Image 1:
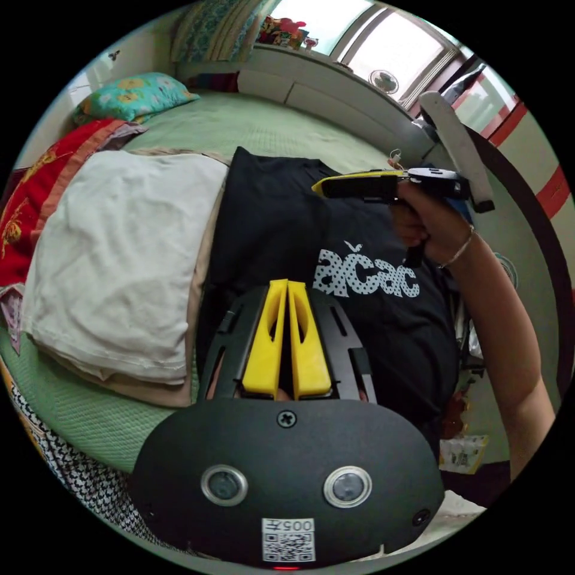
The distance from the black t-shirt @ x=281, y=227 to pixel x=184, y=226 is 18.6cm.
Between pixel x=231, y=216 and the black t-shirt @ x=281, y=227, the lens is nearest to pixel x=231, y=216.
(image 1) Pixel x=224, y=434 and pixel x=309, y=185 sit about 51.3cm from each other.
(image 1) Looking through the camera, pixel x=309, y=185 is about 41.5cm away.
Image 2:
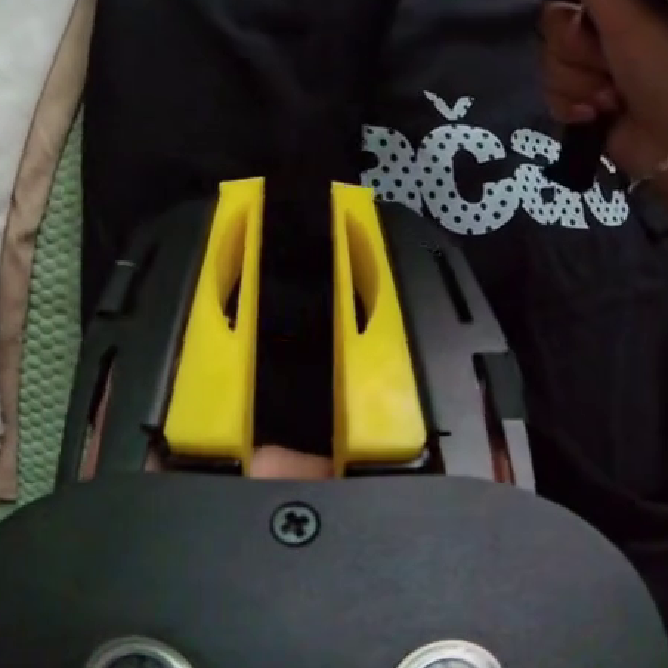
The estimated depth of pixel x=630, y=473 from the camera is 40.2cm.
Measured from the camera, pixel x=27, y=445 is 24.0cm away.
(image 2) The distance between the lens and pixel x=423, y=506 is 5.9cm.
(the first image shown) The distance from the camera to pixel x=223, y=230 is 27.4cm.
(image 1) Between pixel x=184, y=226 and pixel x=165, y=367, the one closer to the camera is pixel x=165, y=367.
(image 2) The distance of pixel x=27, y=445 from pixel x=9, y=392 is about 4.0cm.
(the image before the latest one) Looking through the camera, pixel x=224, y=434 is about 4.1cm away.
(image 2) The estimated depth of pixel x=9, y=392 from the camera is 22.7cm.
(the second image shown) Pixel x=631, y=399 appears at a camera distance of 40.3cm.
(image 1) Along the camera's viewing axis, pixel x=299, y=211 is 36.3cm out.
